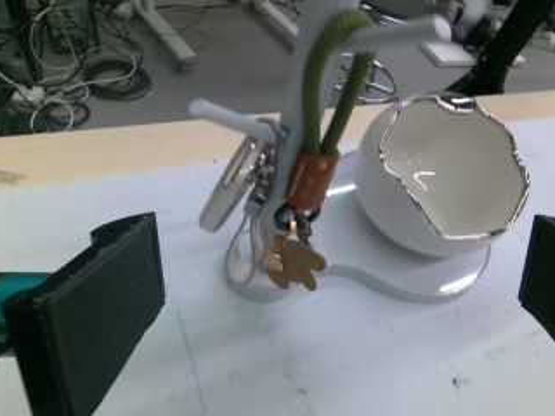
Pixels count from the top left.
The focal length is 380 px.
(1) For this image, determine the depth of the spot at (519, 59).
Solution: 2254 millimeters
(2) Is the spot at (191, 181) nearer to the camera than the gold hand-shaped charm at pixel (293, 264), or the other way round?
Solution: The gold hand-shaped charm at pixel (293, 264)
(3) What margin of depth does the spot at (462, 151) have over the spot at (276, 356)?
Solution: 64 millimeters
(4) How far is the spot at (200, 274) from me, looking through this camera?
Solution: 283 millimeters
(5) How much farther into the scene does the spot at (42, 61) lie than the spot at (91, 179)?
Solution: 1083 millimeters
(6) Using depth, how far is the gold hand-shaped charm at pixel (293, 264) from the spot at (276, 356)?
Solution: 68 millimeters
